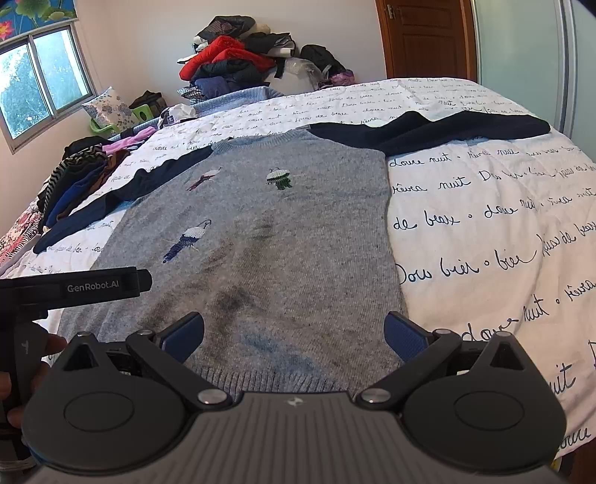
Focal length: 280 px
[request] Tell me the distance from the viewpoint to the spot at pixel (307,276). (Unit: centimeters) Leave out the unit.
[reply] 24.1
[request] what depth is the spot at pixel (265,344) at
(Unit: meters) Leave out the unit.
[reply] 0.187
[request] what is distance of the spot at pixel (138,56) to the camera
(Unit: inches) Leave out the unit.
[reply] 82.4
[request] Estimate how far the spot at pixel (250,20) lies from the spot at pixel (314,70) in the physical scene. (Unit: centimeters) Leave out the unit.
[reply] 71.4
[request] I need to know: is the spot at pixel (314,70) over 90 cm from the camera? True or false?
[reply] True.
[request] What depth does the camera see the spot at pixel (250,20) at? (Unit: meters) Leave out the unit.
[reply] 1.686
